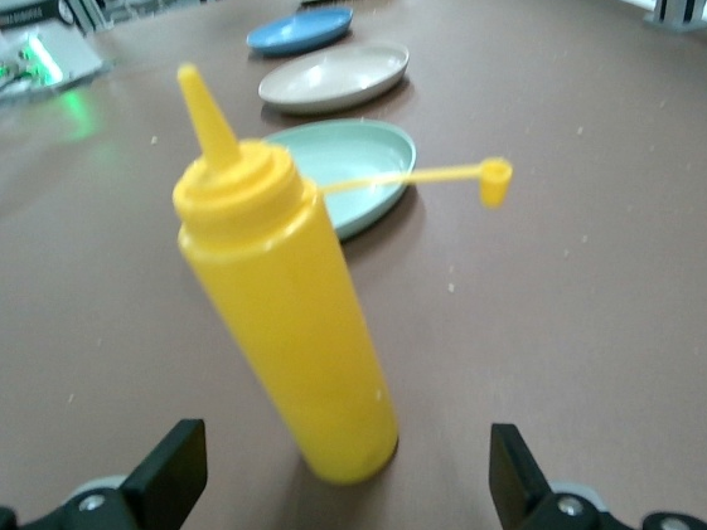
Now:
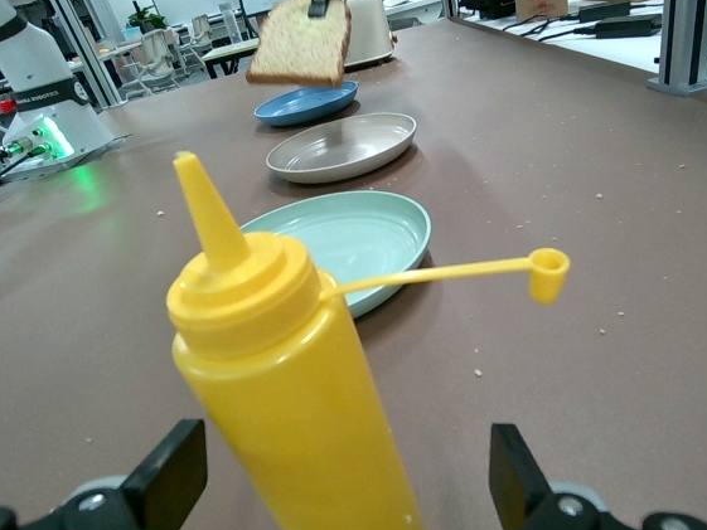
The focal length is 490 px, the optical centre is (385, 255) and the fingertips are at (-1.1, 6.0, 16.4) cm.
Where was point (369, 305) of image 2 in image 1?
[356, 226]
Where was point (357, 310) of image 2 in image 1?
[344, 231]
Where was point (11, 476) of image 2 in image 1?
[32, 369]
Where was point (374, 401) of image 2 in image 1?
[350, 291]
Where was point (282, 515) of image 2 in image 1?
[273, 387]
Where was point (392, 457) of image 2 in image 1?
[366, 343]
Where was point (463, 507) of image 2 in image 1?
[429, 398]
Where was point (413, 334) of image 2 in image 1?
[396, 253]
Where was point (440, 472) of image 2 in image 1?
[412, 370]
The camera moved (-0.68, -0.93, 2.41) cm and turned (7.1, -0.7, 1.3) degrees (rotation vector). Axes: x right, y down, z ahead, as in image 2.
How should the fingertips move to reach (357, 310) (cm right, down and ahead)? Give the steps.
Same point in image 1: (344, 231)
Lens distortion: small
Without the rotation = (344, 231) rotated by (-7.1, 0.7, -1.3) degrees = (350, 293)
Disparity in y = 293 − 310 = -17 px
Pixels from centre = 293 − 255 = 38 px
Depth = (focal length × move down − pixels from centre × move ahead) / disparity = (490 × (-0.93) − 38 × 2.41) / (-17) = (-455.7 − 91.58) / (-17) = -547.28 / (-17) = 32.2 cm
Right of the camera = (x − centre x) × depth / focal length = (357 − 385) × 32.2 / 490 = -1.8 cm
Down from the camera = (y − centre y) × depth / focal length = (310 − 255) × 32.2 / 490 = 3.6 cm
From the fingertips = (right, down, depth) − fingertips = (-1.8, 3.6, 32.2) − (-1.1, 6.0, 16.4) = (-0.7, -2.4, 15.8) cm
Would closing now pinch that exact spot? no
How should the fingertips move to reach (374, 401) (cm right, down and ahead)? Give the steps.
Same point in image 1: (350, 291)
Lens distortion: small
Without the rotation = (350, 291) rotated by (-7.1, 0.7, -1.3) degrees = (357, 354)
Disparity in y = 354 − 401 = -47 px
Pixels from centre = 354 − 255 = 99 px
Depth = (focal length × move down − pixels from centre × move ahead) / disparity = (490 × (-0.93) − 99 × 2.41) / (-47) = (-455.7 − 238.59) / (-47) = -694.29 / (-47) = 14.8 cm
Right of the camera = (x − centre x) × depth / focal length = (374 − 385) × 14.8 / 490 = -0.3 cm
Down from the camera = (y − centre y) × depth / focal length = (401 − 255) × 14.8 / 490 = 4.4 cm
From the fingertips = (right, down, depth) − fingertips = (-0.3, 4.4, 14.8) − (-1.1, 6.0, 16.4) = (0.8, -1.6, -1.6) cm
Would closing now pinch that exact spot? maybe
